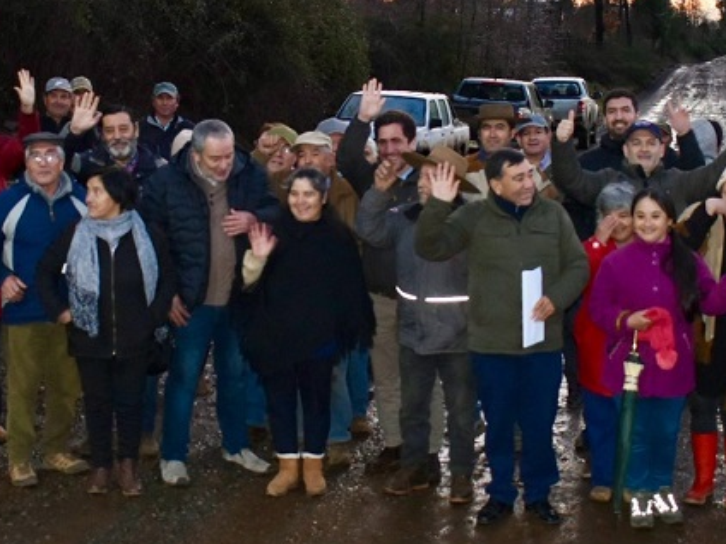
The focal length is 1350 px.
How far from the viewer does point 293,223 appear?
720cm

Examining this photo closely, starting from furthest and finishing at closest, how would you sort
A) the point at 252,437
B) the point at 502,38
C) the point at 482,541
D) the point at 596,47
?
the point at 596,47 → the point at 502,38 → the point at 252,437 → the point at 482,541

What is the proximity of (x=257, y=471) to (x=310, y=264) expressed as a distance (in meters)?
1.34

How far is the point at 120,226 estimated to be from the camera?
6994 mm

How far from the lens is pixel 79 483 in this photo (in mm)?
7424

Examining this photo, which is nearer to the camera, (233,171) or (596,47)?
(233,171)

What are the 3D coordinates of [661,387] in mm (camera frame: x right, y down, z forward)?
(1508, 583, 6779)

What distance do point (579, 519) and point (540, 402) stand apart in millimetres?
659

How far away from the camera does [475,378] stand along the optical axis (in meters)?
7.25

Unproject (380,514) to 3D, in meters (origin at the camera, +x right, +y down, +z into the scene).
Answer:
(0.09, 1.26, 7.04)

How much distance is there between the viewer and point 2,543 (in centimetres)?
652

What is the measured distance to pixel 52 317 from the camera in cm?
705

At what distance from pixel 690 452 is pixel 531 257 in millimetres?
2259

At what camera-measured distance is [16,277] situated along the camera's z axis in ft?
23.7

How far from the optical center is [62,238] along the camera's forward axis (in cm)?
709

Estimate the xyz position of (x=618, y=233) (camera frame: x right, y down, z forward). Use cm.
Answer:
(138, -21, 723)

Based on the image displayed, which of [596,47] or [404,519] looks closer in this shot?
[404,519]

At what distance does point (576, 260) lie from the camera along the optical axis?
6882mm

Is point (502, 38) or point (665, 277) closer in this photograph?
point (665, 277)

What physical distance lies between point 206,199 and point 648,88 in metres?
67.2

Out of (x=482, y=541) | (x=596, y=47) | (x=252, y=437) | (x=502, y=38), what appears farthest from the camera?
(x=596, y=47)

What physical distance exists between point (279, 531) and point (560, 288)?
186 cm

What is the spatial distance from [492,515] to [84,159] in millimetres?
3244
